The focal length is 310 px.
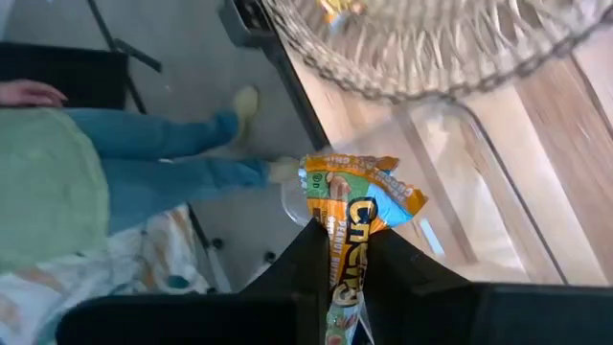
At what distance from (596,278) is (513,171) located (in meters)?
0.110

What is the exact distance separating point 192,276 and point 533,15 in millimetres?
2106

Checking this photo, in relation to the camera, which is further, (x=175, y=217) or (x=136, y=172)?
(x=175, y=217)

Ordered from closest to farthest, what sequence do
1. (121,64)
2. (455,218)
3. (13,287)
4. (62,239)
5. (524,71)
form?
(524,71) < (455,218) < (62,239) < (13,287) < (121,64)

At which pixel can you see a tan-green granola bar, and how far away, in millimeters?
[359,207], 89 millimeters

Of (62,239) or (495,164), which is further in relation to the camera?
(62,239)

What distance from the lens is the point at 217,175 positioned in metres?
1.162

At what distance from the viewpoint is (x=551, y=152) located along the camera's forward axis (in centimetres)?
25.6

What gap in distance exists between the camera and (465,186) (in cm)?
29.4

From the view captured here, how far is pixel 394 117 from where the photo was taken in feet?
1.032

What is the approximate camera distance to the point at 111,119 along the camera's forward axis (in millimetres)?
931

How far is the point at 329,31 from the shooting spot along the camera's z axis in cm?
31.6

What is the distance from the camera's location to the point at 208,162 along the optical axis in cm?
115.5

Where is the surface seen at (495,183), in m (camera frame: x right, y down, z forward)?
(0.169, 0.009, 0.281)

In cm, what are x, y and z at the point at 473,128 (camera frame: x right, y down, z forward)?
(14.8, -4.0, 28.1)

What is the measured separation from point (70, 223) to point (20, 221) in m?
0.086

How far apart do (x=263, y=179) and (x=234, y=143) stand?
312 millimetres

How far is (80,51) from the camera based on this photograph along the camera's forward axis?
1.579 meters
